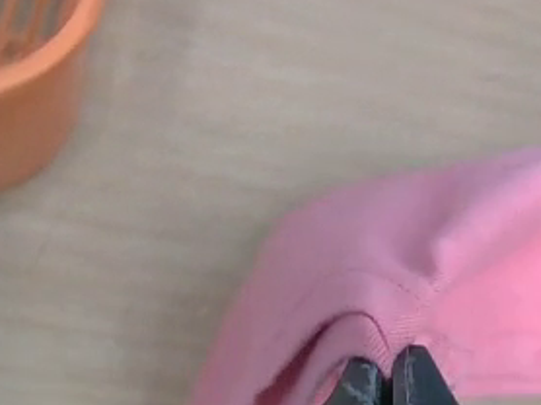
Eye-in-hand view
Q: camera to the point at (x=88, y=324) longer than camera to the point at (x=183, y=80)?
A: No.
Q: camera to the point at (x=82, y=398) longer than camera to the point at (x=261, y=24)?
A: No.
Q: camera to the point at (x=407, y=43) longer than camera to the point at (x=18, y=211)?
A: Yes.
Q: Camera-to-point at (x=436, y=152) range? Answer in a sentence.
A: It's about 59.0 centimeters away.
